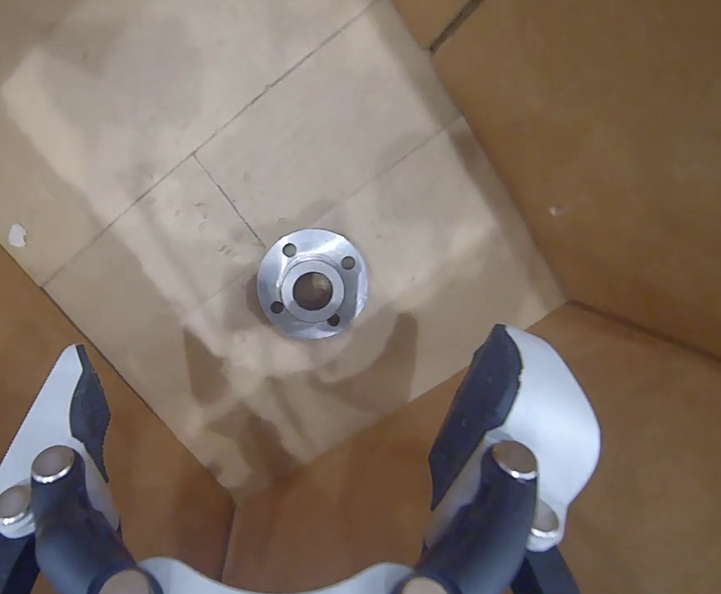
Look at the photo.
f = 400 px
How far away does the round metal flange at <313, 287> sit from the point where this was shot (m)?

0.192 metres.

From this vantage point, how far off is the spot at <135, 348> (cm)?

20.1 centimetres.

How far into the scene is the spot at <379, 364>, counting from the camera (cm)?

22.4 centimetres.

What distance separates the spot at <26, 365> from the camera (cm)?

14.9 centimetres.

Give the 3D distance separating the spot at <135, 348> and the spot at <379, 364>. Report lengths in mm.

135 millimetres.

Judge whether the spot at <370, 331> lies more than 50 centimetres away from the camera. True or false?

False.

